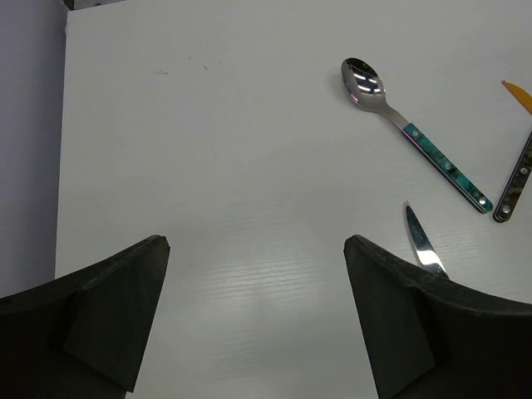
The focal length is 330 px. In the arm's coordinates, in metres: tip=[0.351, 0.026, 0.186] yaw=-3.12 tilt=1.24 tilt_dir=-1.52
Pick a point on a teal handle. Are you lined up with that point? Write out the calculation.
Teal handle: at (429, 150)
Going straight down, the gripper lands at: (282, 282)
Error right in the image ≈ 0.154 m
Error up in the image ≈ 0.127 m
Image right, in the arm's axes = (cos(yaw), sin(yaw)) = (cos(-3.12), sin(-3.12)) = (-1.000, -0.022)
Image up, in the arm's axes = (-sin(yaw), cos(yaw)) = (0.022, -1.000)
Move = error right × image right + error up × image up = 0.154 × (-1.000, -0.022) + 0.127 × (0.022, -1.000) = (-0.151, -0.130) m
New position = tip + move = (0.351, 0.026) + (-0.151, -0.130) = (0.200, -0.104) m
Distance to move = √((-0.151)² + (-0.130)²) = 0.199 m
Lined up (within 0.02 m)? 0.199 ≥ 0.02, so no
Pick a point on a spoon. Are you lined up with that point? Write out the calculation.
Spoon: at (364, 86)
Going straight down, the gripper lands at: (282, 282)
Error right in the image ≈ 0.094 m
Error up in the image ≈ 0.198 m
Image right, in the arm's axes = (cos(yaw), sin(yaw)) = (cos(-3.12), sin(-3.12)) = (-1.000, -0.022)
Image up, in the arm's axes = (-sin(yaw), cos(yaw)) = (0.022, -1.000)
Move = error right × image right + error up × image up = 0.094 × (-1.000, -0.022) + 0.198 × (0.022, -1.000) = (-0.090, -0.200) m
New position = tip + move = (0.351, 0.026) + (-0.090, -0.200) = (0.261, -0.174) m
Distance to move = √((-0.090)² + (-0.200)²) = 0.219 m
Lined up (within 0.02 m)? 0.219 ≥ 0.02, so no
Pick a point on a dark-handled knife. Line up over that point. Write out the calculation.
Dark-handled knife: at (504, 209)
Going straight down, the gripper lands at: (282, 282)
Error right in the image ≈ 0.214 m
Error up in the image ≈ 0.062 m
Image right, in the arm's axes = (cos(yaw), sin(yaw)) = (cos(-3.12), sin(-3.12)) = (-1.000, -0.022)
Image up, in the arm's axes = (-sin(yaw), cos(yaw)) = (0.022, -1.000)
Move = error right × image right + error up × image up = 0.214 × (-1.000, -0.022) + 0.062 × (0.022, -1.000) = (-0.213, -0.067) m
New position = tip + move = (0.351, 0.026) + (-0.213, -0.067) = (0.138, -0.041) m
Distance to move = √((-0.213)² + (-0.067)²) = 0.223 m
Lined up to begin with (within 0.02 m)? 0.223 ≥ 0.02, so no
